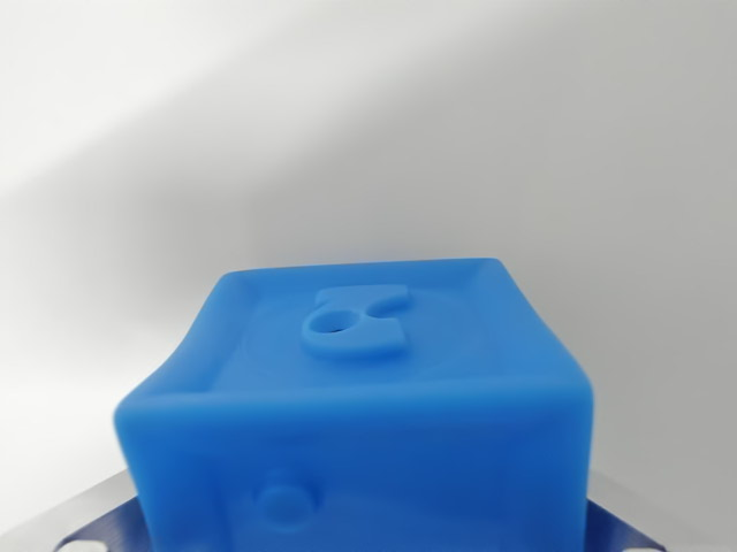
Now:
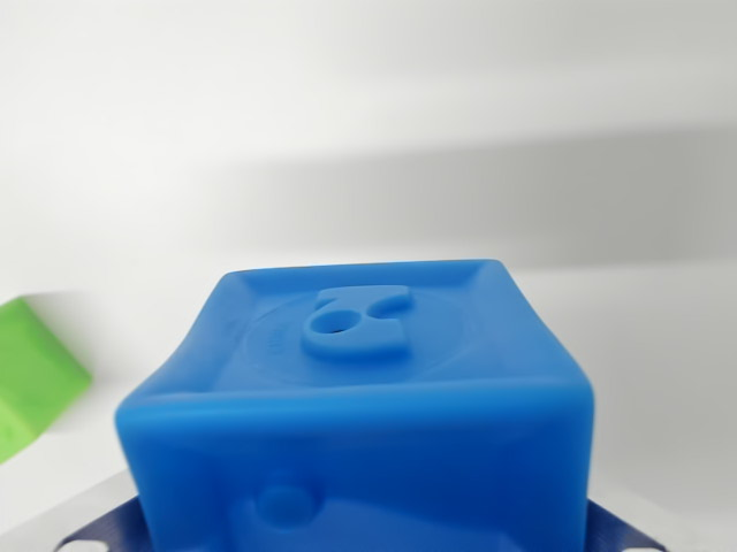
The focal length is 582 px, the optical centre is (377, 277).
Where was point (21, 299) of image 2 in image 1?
out of view
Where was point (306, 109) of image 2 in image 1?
out of view
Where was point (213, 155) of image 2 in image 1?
out of view
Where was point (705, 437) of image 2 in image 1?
out of view
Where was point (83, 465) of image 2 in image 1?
out of view
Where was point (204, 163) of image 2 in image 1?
out of view
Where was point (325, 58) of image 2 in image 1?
out of view
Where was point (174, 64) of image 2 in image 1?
out of view
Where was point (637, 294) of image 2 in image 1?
out of view
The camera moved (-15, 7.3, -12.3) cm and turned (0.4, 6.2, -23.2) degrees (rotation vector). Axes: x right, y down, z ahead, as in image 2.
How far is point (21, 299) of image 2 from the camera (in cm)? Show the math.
Match in image 1: out of view, so can't triangulate
Depth by eye ≈ 28.7 cm
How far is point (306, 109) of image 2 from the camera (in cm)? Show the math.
Match in image 1: out of view, so can't triangulate
Depth by eye ≈ 26.0 cm
